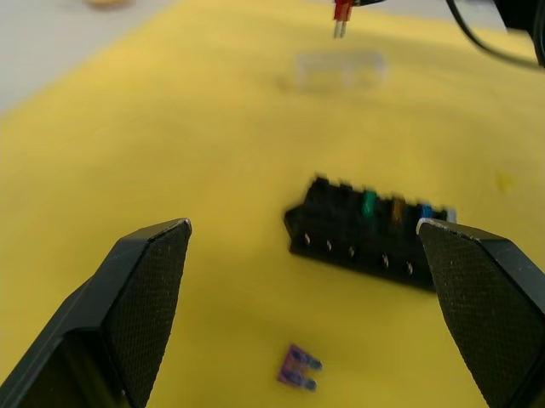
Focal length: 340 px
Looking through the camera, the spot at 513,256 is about 6.9 cm away.
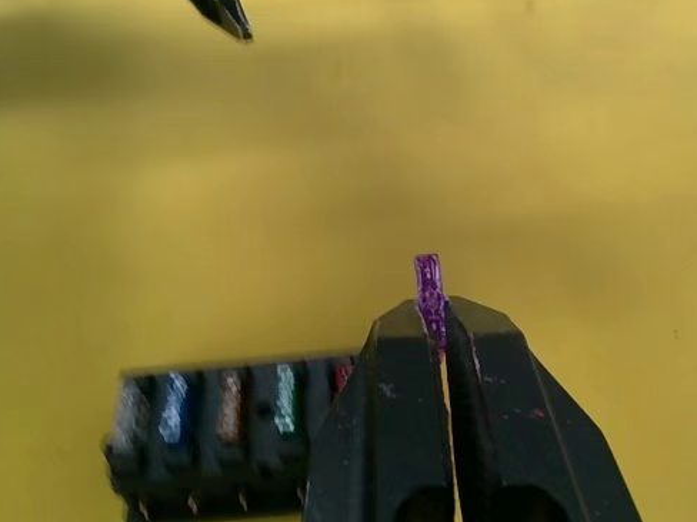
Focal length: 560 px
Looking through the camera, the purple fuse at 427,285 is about 9.9 cm away.
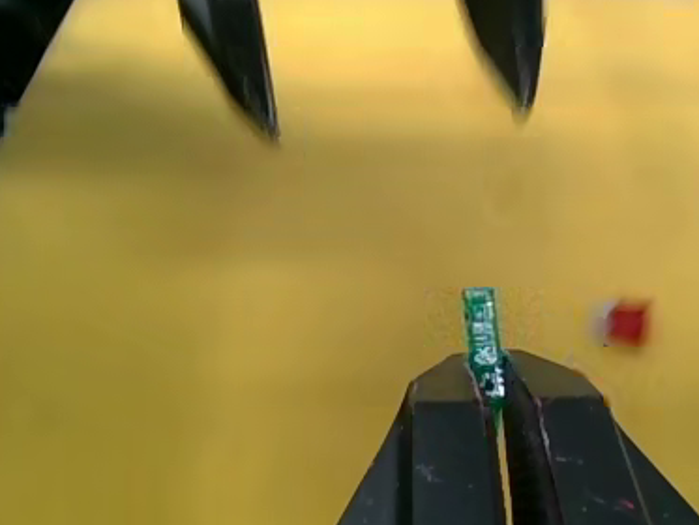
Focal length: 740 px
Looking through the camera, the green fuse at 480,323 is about 10.3 cm away.
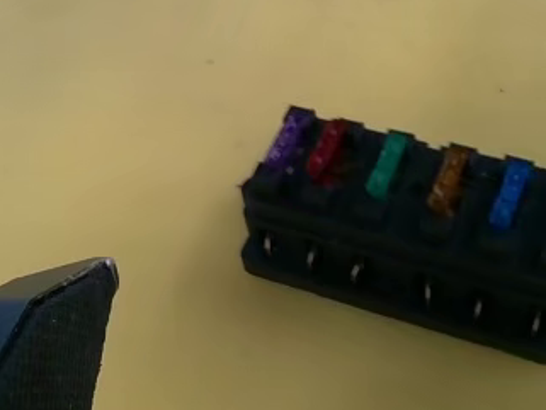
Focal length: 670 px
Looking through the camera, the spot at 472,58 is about 24.4 cm away.
